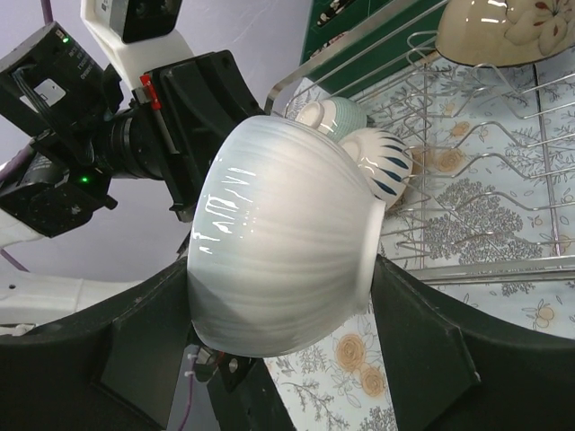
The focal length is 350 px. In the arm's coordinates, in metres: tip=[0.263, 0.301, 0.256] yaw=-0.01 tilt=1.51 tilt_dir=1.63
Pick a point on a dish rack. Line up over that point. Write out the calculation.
Dish rack: pixel (482, 215)
Where the gripper would land: (284, 264)
Gap right in the image ≈ 0.026 m
Gap up in the image ≈ 0.127 m
Image right, in the arm's axes = (cos(yaw), sin(yaw)) = (cos(-0.01), sin(-0.01)) = (1.000, -0.010)
Image up, in the arm's axes = (-sin(yaw), cos(yaw)) = (0.010, 1.000)
Move = gap right · image right + gap up · image up = 0.026 · (1.000, -0.010) + 0.127 · (0.010, 1.000) = (0.027, 0.127) m
New position = tip + move = (0.263, 0.301) + (0.027, 0.127) = (0.290, 0.428) m
Length of the move = √(0.027² + 0.127²) = 0.130 m
Lined up before moving (within 0.02 m)? 0.130 ≥ 0.02, so no
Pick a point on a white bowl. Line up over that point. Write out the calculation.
White bowl: pixel (286, 228)
Where the gripper would land: (284, 264)
Gap right in the image ≈ 0.022 m
Gap up in the image ≈ -0.001 m
Image right, in the arm's axes = (cos(yaw), sin(yaw)) = (cos(-0.01), sin(-0.01)) = (1.000, -0.010)
Image up, in the arm's axes = (-sin(yaw), cos(yaw)) = (0.010, 1.000)
Move = gap right · image right + gap up · image up = 0.022 · (1.000, -0.010) + (-0.001) · (0.010, 1.000) = (0.022, -0.001) m
New position = tip + move = (0.263, 0.301) + (0.022, -0.001) = (0.285, 0.300) m
Length of the move = √(0.022² + (-0.001)²) = 0.022 m
Lined up before moving (within 0.02 m)? 0.022 ≥ 0.02, so no
